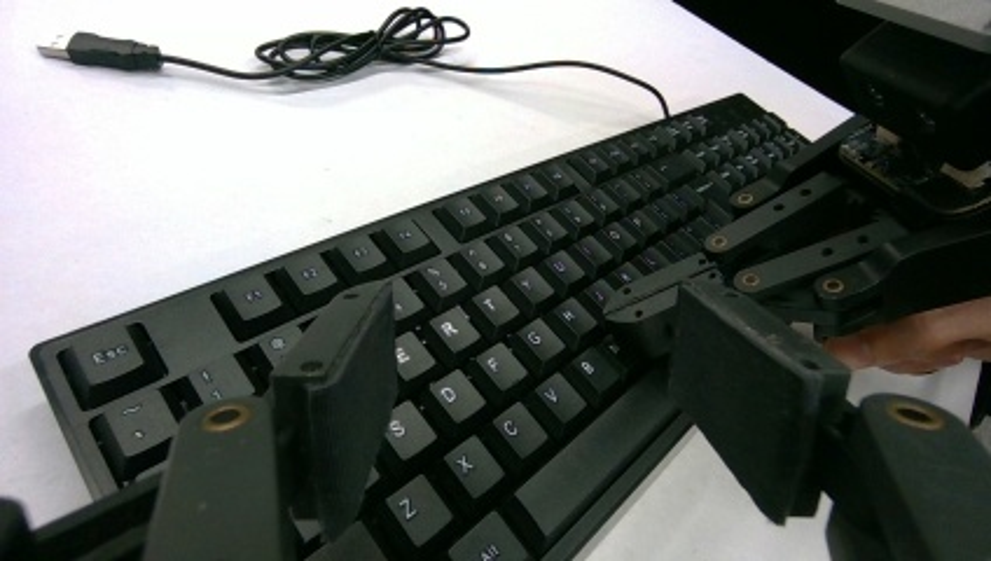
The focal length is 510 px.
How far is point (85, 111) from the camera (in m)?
0.212
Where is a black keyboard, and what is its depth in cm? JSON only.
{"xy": [534, 426], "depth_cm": 15.4}
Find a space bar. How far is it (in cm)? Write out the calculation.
Pixel: (552, 499)
Endpoints: (575, 440), (613, 478)
Apparent size = √((613 − 575)² + (478 − 440)²) = 54 px
Physical size ≈ 1.6 cm
Depth = focal length × physical size / apparent size = 510 × 1.6 / 54 = 15.1 cm
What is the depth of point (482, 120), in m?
0.293
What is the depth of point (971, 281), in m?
0.145
